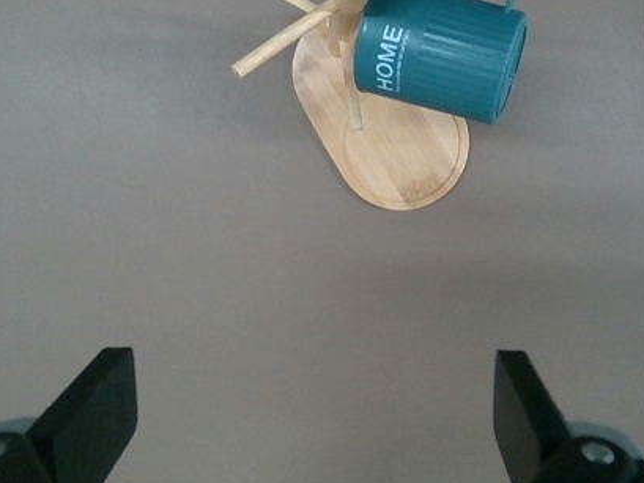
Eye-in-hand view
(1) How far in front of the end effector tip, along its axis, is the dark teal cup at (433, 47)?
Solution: ~19 cm
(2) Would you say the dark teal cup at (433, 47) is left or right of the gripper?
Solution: Right
